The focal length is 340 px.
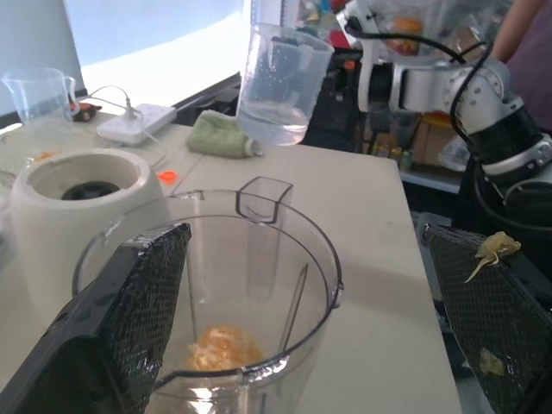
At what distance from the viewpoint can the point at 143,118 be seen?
709 millimetres

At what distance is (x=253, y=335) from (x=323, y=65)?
0.812ft

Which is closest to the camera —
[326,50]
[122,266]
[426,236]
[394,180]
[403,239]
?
[122,266]

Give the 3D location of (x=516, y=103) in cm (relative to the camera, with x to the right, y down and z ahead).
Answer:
(24.1, -10.4, 33.2)

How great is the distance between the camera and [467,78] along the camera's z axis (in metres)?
0.33

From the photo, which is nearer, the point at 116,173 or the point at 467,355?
the point at 467,355

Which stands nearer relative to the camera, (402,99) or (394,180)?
(402,99)

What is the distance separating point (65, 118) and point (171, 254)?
0.73 meters

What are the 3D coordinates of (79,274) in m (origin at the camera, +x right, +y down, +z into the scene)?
(-0.090, 0.031, 0.156)

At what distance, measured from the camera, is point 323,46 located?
0.30 m

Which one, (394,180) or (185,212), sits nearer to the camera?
(185,212)

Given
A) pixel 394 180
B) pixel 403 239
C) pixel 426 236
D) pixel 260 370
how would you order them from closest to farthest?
pixel 426 236 → pixel 260 370 → pixel 403 239 → pixel 394 180

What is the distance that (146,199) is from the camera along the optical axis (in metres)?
0.28

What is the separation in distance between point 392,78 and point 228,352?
0.33 m

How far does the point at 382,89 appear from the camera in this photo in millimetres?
383

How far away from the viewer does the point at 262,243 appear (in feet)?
0.78

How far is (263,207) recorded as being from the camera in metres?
0.23

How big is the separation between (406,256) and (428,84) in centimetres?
22.7

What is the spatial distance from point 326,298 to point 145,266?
119 millimetres

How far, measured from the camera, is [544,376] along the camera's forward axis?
0.06m

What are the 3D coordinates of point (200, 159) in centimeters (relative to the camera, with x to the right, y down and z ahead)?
(-14.0, -9.1, 65.1)

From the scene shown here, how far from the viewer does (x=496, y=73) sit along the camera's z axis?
1.057 feet

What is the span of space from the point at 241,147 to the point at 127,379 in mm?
619
